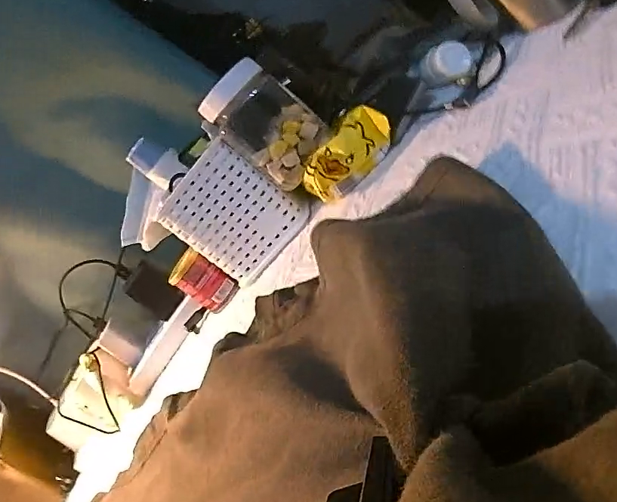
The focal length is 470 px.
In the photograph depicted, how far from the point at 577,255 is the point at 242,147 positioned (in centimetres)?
30.5

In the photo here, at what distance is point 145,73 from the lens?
0.42 meters

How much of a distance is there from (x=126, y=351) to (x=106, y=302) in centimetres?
6.7

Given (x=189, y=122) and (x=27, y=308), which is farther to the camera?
(x=27, y=308)

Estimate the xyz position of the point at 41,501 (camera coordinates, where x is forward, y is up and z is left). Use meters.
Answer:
(0.556, -0.342, 0.433)

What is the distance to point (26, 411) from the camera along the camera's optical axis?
0.64 metres

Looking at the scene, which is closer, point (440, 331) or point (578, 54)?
point (440, 331)

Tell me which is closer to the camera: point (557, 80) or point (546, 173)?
point (546, 173)

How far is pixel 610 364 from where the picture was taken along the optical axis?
0.11 m

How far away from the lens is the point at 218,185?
16.15 inches

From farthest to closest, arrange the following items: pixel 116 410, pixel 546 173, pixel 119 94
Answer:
1. pixel 116 410
2. pixel 119 94
3. pixel 546 173

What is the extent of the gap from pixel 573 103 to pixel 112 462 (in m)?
0.57

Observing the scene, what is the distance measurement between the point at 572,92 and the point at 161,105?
368mm

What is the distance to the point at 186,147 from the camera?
0.47 m

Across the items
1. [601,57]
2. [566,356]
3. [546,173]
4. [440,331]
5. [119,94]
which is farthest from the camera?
[119,94]

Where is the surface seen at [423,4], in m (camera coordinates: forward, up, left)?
(0.545, 0.330, -0.130)

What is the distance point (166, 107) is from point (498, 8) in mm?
319

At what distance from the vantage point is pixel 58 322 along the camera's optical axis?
1.950 ft

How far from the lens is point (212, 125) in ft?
1.34

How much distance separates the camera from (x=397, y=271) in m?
0.16

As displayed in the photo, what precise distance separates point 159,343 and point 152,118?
0.819 feet

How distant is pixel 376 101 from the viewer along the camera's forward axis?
1.388ft

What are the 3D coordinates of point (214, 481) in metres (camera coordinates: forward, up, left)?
(0.227, -0.120, 0.055)
